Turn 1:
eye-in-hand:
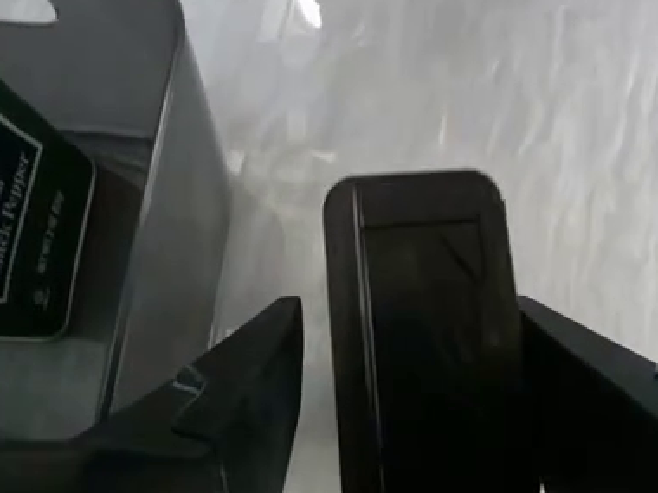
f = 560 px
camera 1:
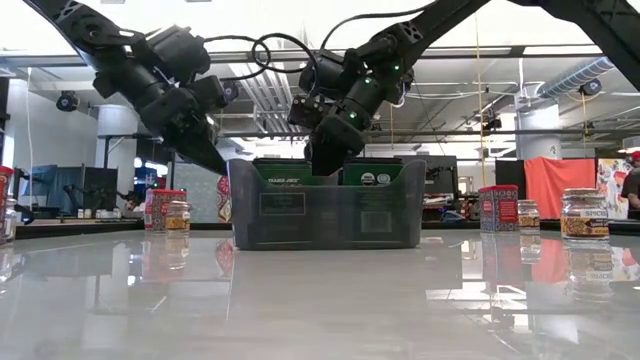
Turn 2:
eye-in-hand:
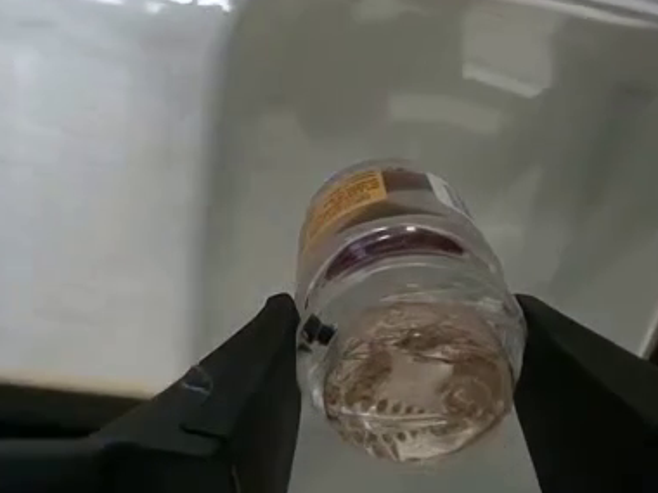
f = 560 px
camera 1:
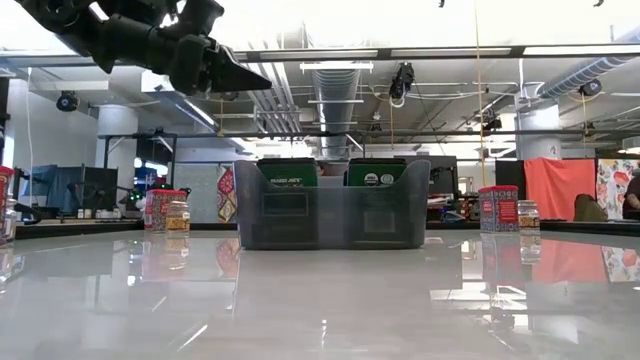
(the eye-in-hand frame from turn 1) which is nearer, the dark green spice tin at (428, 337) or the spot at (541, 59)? the dark green spice tin at (428, 337)
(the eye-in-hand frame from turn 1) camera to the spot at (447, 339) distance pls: approx. 90 millimeters
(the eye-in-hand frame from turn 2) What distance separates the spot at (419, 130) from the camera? approx. 194 millimeters
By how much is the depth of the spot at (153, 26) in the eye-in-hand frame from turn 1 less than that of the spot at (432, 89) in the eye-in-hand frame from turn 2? 65 millimeters
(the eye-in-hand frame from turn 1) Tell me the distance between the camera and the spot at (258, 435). approx. 72 millimeters
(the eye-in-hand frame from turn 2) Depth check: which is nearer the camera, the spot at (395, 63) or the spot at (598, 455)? the spot at (598, 455)
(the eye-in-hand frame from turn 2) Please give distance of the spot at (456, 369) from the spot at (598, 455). approx. 23 millimeters
